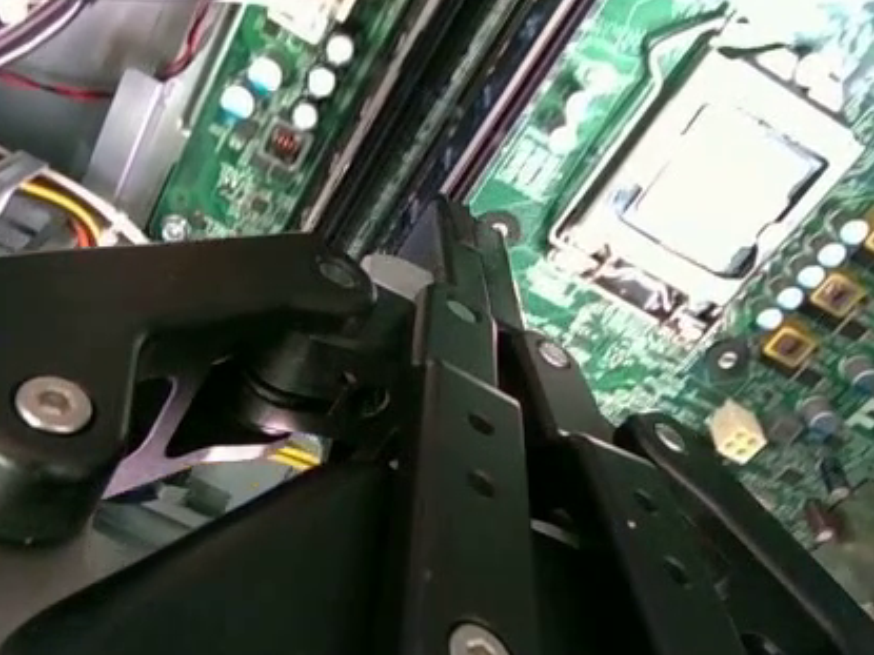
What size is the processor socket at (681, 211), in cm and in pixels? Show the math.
Real size ≈ 6.6 cm
Edges: (609, 292), (793, 86)
Size in pixels = sqrt((793 - 609)^2 + (292 - 86)^2) = 276 px
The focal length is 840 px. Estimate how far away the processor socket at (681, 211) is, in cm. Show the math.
Depth = focal length * real size / size in pixels = 840 * 6.6 / 276 = 20.1 cm
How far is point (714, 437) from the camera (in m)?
0.23
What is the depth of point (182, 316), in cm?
9.2
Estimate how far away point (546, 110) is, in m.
0.20
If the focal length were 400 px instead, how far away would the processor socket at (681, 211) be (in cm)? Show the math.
Depth = focal length * real size / size in pixels = 400 * 6.6 / 276 = 9.6 cm
